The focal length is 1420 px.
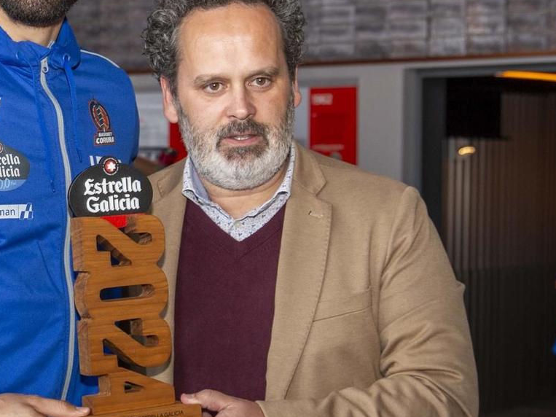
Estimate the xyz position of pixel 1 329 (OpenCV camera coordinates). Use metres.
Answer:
(-0.36, 0.16, 1.81)

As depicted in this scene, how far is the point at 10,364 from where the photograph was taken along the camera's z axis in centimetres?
182

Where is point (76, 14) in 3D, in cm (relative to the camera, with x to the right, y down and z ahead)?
(-127, -122, 890)

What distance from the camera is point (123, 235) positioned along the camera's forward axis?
5.70 feet

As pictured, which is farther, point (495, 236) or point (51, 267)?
point (495, 236)

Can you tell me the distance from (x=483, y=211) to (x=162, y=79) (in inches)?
259

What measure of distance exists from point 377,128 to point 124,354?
628 cm

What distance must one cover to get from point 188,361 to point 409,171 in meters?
6.08

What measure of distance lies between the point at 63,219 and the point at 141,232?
0.54 ft

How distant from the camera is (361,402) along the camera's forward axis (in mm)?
1802

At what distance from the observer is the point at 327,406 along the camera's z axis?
1.77 m

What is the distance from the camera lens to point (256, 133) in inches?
71.8

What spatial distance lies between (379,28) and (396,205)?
604cm

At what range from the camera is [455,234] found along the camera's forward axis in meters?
8.08

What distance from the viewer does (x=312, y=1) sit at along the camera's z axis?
812 cm

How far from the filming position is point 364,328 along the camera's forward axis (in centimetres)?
190

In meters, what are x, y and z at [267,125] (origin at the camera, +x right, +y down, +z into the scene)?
(-0.01, -0.11, 1.83)

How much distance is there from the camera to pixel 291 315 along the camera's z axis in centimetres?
186

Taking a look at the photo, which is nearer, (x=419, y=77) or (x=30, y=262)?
(x=30, y=262)

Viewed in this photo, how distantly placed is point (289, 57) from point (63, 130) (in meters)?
0.32

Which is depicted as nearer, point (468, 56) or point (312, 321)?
point (312, 321)
